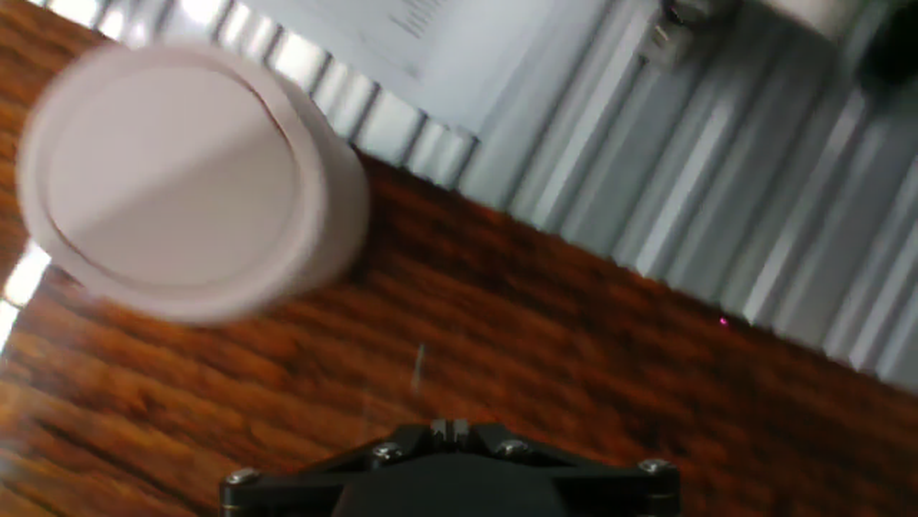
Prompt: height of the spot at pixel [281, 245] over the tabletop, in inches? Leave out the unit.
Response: 5.7

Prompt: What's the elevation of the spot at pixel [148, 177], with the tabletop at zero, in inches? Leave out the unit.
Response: 6.4

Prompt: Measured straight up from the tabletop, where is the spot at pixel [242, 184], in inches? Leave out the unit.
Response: 6.1

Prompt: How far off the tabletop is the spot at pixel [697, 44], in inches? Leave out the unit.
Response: 0.0

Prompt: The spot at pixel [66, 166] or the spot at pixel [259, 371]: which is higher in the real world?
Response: spot at pixel [66, 166]

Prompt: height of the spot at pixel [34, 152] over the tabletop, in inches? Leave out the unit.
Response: 6.5

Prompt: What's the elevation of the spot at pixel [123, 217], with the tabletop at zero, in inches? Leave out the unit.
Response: 6.3

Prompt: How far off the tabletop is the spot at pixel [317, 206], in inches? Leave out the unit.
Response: 5.7

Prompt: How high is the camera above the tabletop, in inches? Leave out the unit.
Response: 17.4

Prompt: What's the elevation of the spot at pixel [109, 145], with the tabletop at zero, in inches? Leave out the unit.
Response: 6.5

